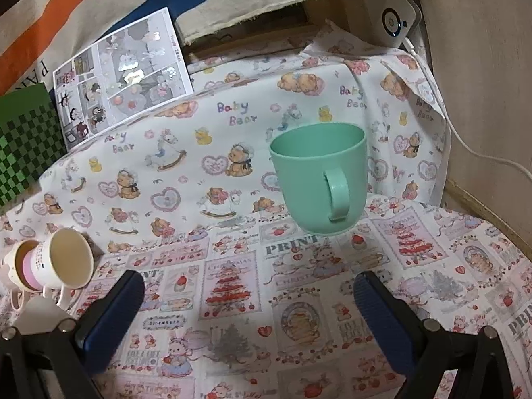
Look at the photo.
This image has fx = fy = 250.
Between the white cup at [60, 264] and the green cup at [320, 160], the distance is 305 mm.
